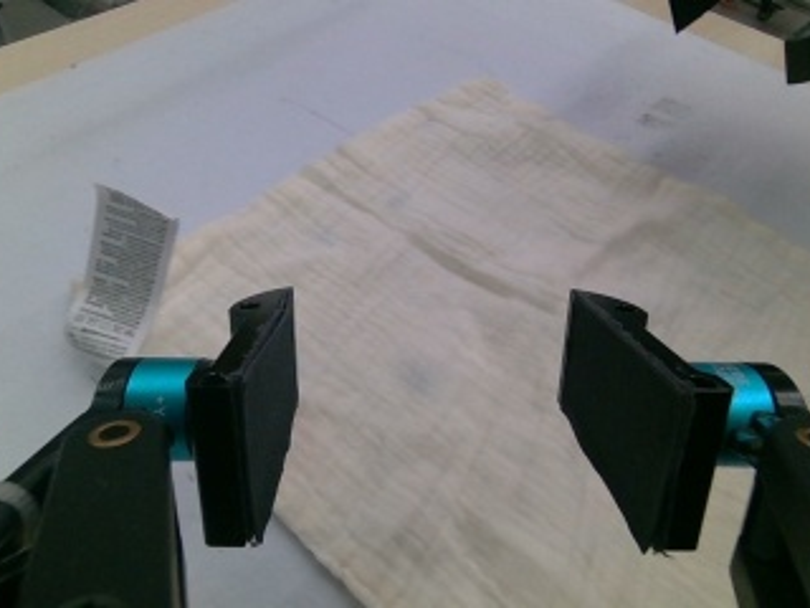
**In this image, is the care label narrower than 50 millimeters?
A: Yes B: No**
A

